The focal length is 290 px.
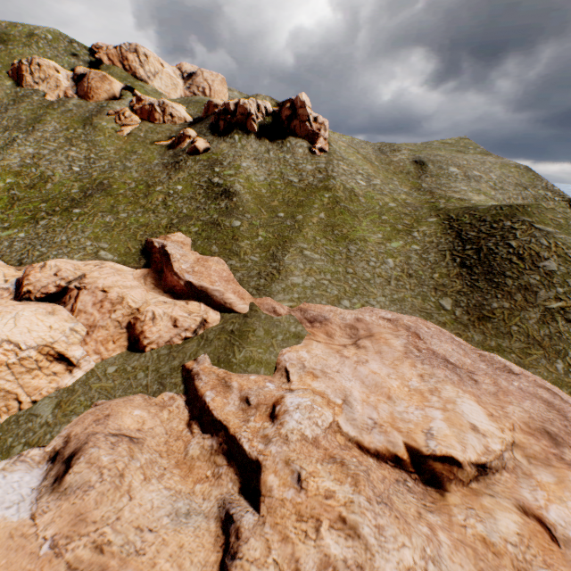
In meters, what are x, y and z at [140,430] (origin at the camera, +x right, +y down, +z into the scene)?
(-9.07, 9.07, 17.86)

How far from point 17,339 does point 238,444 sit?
63.3 feet

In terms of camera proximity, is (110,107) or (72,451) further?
(110,107)

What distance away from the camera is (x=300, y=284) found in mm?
29922

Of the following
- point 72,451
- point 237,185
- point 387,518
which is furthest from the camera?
point 237,185

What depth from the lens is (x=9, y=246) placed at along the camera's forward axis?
115 feet

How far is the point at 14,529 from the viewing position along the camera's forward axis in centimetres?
1170

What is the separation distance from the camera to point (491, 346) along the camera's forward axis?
25.3m

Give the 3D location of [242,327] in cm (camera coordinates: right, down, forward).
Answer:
(-388, 380, 2561)

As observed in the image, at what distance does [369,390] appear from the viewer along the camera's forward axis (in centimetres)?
1991

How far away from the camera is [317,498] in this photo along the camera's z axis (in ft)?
42.3

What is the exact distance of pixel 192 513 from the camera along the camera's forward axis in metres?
13.6

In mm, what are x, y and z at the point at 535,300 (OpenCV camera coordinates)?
(23832, 1402, 27188)

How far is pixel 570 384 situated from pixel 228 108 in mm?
63866

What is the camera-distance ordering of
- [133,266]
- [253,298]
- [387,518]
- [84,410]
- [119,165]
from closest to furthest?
[387,518] < [84,410] < [253,298] < [133,266] < [119,165]

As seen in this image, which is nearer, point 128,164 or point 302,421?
point 302,421

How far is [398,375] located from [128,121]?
71467 millimetres

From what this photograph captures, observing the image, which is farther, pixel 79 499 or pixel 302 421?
pixel 302 421

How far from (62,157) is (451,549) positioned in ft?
232

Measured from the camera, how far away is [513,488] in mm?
15734

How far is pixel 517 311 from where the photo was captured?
2675cm

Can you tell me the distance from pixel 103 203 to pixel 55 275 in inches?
718

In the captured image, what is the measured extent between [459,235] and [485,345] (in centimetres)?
1493
